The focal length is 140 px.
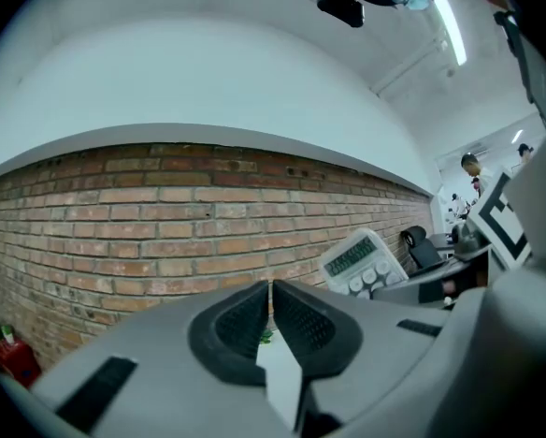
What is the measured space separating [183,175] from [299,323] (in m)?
0.505

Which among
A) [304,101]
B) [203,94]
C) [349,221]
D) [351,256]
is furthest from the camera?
[349,221]

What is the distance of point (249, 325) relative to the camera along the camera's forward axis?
75 mm

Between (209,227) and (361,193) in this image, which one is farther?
(361,193)

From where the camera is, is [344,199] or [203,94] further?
[344,199]

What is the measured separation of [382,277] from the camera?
14.2 centimetres

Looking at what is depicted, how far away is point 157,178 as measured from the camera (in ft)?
1.225

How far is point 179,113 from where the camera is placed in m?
0.291

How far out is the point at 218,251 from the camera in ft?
1.385

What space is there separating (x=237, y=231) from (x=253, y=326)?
39.3 centimetres

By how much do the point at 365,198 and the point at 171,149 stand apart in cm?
101.0

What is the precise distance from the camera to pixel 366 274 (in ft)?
0.507

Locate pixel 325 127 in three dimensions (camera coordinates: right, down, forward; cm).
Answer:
(23.2, -39.4, 52.6)

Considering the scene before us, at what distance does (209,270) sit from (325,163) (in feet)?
2.327

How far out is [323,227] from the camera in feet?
1.973

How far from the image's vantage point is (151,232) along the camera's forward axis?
13.73 inches

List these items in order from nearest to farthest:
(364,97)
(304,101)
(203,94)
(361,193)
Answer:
(203,94), (304,101), (361,193), (364,97)

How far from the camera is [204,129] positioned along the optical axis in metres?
0.343

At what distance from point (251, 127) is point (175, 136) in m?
0.242

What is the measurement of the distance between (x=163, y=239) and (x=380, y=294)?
0.513 m

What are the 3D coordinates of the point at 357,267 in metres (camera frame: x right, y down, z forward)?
(0.108, 0.062, 0.162)

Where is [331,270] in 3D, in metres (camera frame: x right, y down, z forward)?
(0.080, 0.072, 0.181)
